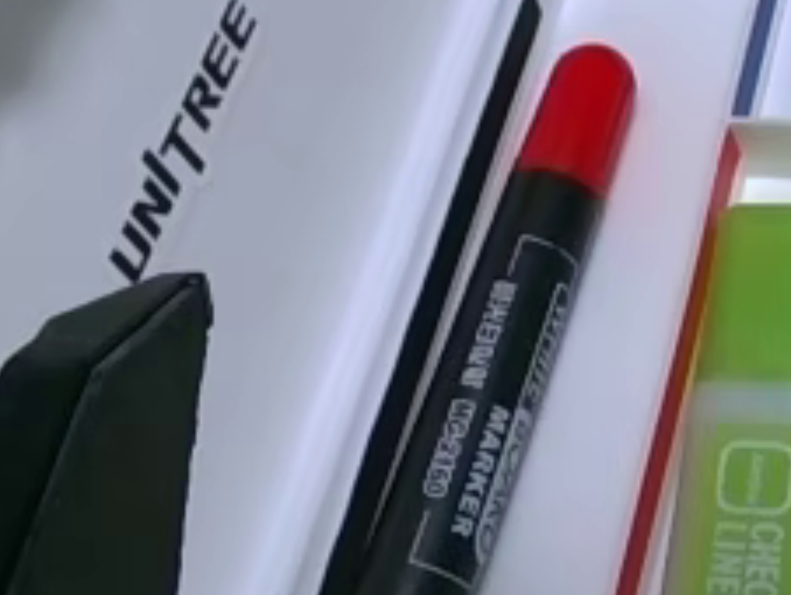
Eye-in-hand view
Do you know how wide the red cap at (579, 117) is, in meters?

0.016 meters

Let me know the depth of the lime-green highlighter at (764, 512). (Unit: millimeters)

204 millimeters

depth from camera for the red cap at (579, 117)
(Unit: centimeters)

25.4 centimeters

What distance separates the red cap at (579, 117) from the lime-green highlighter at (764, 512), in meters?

0.084 meters

